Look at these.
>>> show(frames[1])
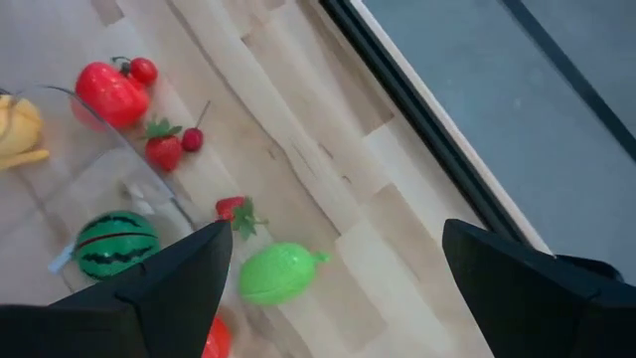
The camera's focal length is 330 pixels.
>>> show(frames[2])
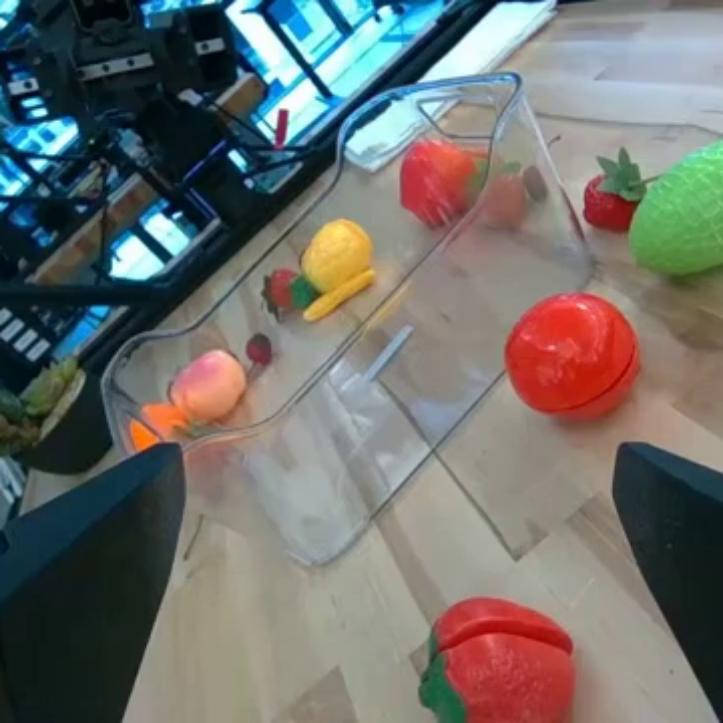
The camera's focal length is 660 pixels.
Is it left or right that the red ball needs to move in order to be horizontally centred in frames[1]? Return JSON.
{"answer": "right"}

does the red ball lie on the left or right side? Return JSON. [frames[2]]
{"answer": "right"}

